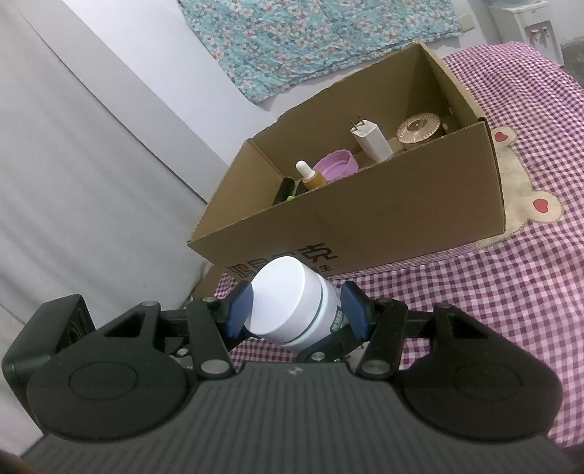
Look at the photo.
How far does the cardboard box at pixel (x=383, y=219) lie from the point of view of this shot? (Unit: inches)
8.6 inches

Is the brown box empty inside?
No, it holds several items.

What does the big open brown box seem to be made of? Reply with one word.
Cardboard

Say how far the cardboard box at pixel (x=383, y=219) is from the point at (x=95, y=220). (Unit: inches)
49.5 inches

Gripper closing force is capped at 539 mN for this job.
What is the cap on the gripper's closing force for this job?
The closing force is capped at 539 mN.

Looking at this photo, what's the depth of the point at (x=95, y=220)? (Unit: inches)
39.0 inches

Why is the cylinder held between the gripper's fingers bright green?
The cylinder in the gripper is actually white, not bright green.

